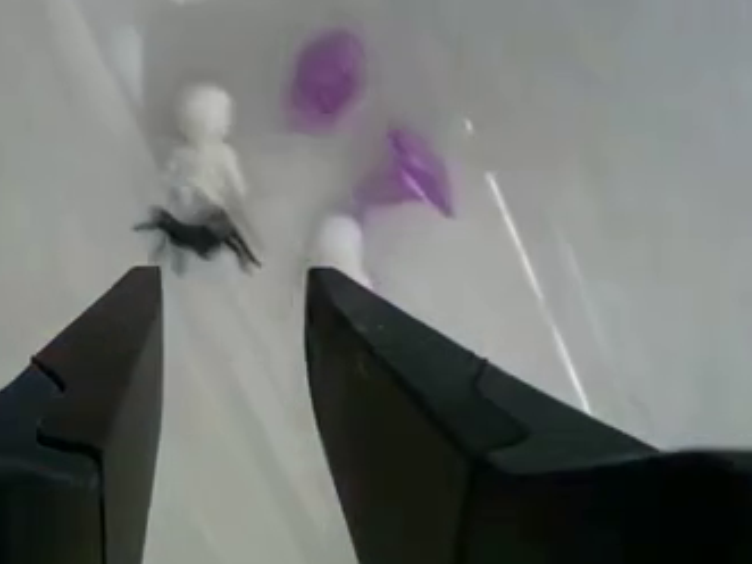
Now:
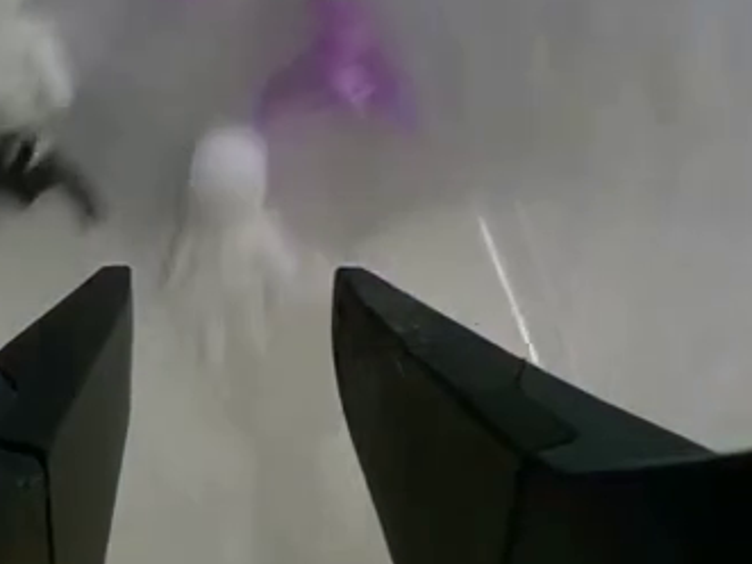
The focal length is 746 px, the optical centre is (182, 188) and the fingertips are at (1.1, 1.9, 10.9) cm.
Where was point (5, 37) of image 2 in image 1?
[208, 155]
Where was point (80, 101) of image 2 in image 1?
[252, 195]
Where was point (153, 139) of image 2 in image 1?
[293, 220]
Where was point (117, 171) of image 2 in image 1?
[269, 239]
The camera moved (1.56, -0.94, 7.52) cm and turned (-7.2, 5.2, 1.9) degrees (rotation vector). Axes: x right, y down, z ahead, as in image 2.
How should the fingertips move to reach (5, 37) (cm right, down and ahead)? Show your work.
Same point in image 1: (208, 155)
Lens distortion: small
Without the rotation = (208, 155) rotated by (7.2, -5.2, -1.9) degrees = (137, 60)
Parallax in x = 137 − 5 = 132 px
Pixels from centre = 137 − 182 = -45 px
Depth = (focal length × move right − pixels from centre × move ahead) / parallax = (746 × 1.56 − (-45) × 7.52) / 132 = (1163.76 − (-338.4)) / 132 = 1502.16 / 132 = 11.4 cm
Right of the camera = (x − centre x) × depth / focal length = (5 − 182) × 11.4 / 746 = -2.7 cm
Down from the camera = (y − centre y) × depth / focal length = (37 − 188) × 11.4 / 746 = -2.3 cm
Offset = (right, down, depth) − fingertips = (-2.7, -2.3, 11.4) − (1.1, 1.9, 10.9) = (-3.8, -4.2, 0.5) cm
Is that point where the fingertips would close? no
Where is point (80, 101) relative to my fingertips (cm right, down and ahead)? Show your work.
Same point in image 1: (252, 195)
Lens distortion: small
Without the rotation = (252, 195) rotated by (7.2, -5.2, -1.9) degrees = (183, 100)
Parallax in x = 183 − 80 = 103 px
Pixels from centre = 183 − 182 = 1 px
Depth = (focal length × move right − pixels from centre × move ahead) / parallax = (746 × 1.56 − 1 × 7.52) / 103 = (1163.76 − 7.52) / 103 = 1156.24 / 103 = 11.2 cm
Right of the camera = (x − centre x) × depth / focal length = (80 − 182) × 11.2 / 746 = -1.5 cm
Down from the camera = (y − centre y) × depth / focal length = (101 − 188) × 11.2 / 746 = -1.3 cm
Offset = (right, down, depth) − fingertips = (-1.5, -1.3, 11.2) − (1.1, 1.9, 10.9) = (-2.6, -3.2, 0.3) cm
Is that point where the fingertips would close? no
